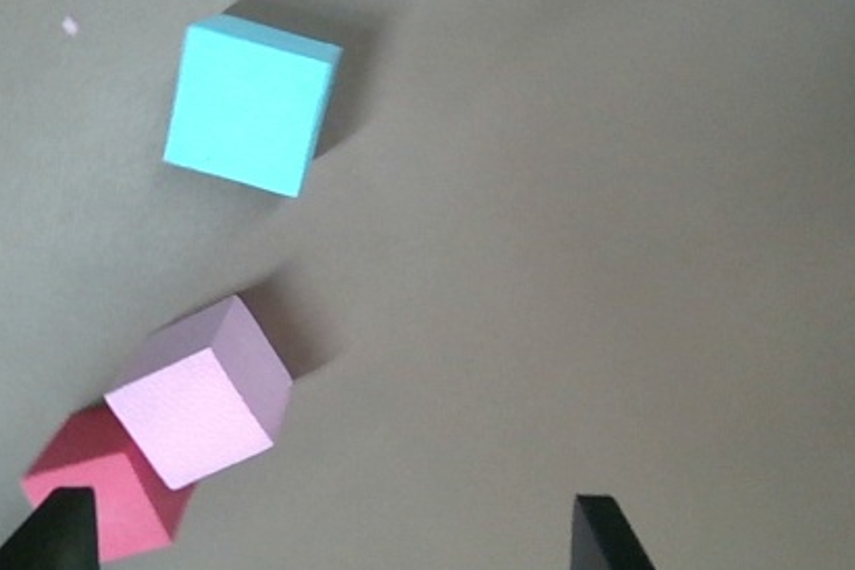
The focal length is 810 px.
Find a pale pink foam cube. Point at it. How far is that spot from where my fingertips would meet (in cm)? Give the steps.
Where the fingertips would meet: at (336, 536), depth ≈ 16.4 cm
Pale pink foam cube: at (204, 394), depth ≈ 37.8 cm
Forward = object depth − fingertip depth = 37.8 − 16.4 = 21.4 cm
Right of the fingertips ≈ -7.5 cm
Down from the fingertips ≈ 1.4 cm
Straight-line distance = √(forward² + right² + down²) = √(21.4² + (-7.5)² + 1.4²) = 22.7 cm
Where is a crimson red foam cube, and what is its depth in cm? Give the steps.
Location: (113, 491)
Opposite edges: (54, 442), (162, 546)
Apparent size = √((162 − 54)² + (546 − 442)²) = 150 px
Actual size ≈ 7.9 cm
Distance from the camera = focal length × actual size ÷ apparent size = 810 × 7.9 ÷ 150 = 42.7 cm
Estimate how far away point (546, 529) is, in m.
0.473
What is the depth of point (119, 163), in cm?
40.6
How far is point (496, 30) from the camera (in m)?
0.378
